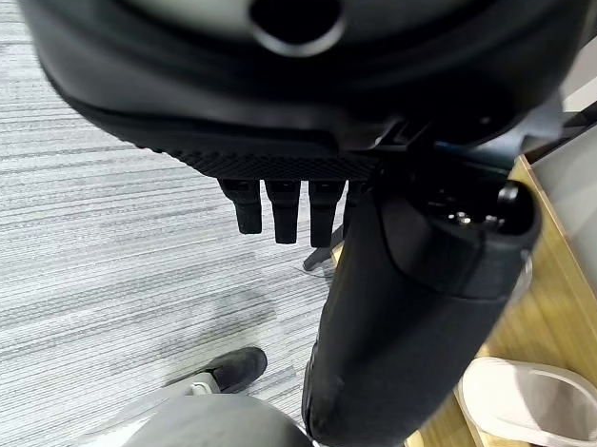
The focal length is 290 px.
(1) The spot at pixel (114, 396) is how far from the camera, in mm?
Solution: Depth: 467 mm.
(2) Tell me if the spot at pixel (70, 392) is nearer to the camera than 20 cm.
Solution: no
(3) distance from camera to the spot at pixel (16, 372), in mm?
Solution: The spot at pixel (16, 372) sits about 445 mm away.
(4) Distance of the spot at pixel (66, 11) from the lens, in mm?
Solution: 41 mm or so.
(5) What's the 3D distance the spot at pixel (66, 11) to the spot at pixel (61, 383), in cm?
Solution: Just about 60.4 cm.
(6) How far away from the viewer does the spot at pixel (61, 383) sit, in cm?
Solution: About 45.7 cm.
